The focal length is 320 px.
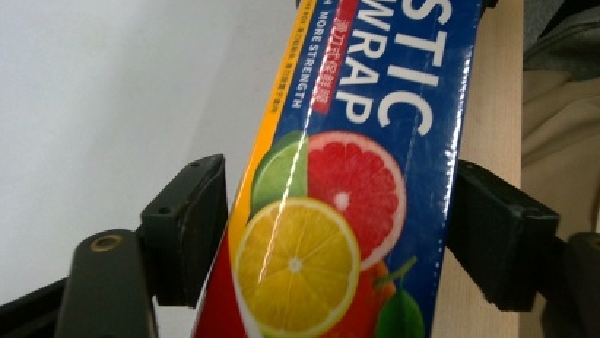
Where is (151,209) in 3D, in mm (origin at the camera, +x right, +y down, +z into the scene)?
(-33, 9, 70)

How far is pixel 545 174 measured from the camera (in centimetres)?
20.7

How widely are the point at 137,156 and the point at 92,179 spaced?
0.092ft

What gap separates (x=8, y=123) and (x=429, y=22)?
235 millimetres

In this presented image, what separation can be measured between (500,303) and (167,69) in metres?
0.21

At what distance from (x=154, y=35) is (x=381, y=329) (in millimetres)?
218

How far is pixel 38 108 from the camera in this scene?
19.2 centimetres

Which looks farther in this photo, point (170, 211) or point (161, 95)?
point (161, 95)

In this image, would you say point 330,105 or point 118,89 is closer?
point 330,105

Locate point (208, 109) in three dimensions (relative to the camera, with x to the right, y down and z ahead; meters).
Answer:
(-0.056, -0.036, 0.193)

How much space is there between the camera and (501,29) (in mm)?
234

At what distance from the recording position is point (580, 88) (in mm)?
234

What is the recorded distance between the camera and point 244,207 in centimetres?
7.7

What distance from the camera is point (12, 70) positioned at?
19.9 cm

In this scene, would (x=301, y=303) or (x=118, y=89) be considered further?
(x=118, y=89)

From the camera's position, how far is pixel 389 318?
0.231 ft

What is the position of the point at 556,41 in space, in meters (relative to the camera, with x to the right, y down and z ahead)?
(0.258, -0.128, 0.319)

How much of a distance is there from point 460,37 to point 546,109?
0.19 metres

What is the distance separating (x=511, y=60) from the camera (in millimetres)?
227

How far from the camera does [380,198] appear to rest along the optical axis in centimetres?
7.5

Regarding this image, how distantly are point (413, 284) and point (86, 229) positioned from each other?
0.574 ft
